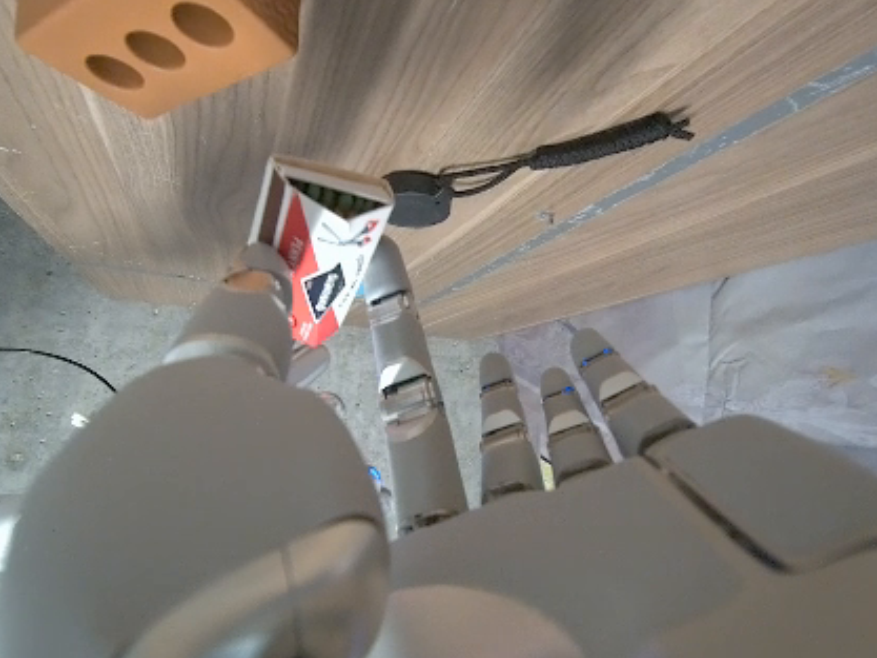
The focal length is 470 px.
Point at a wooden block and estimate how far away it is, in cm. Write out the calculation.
Location: (156, 47)
Edge pixels: (28, 52), (295, 52)
Size in pixels = 295 − 28 = 267 px
Physical size ≈ 10.7 cm
Distance from the camera = focal length × physical size / size in pixels = 470 × 10.7 / 267 = 18.8 cm
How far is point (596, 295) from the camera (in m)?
0.654
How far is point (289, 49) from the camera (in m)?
0.179
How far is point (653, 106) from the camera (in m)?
0.263
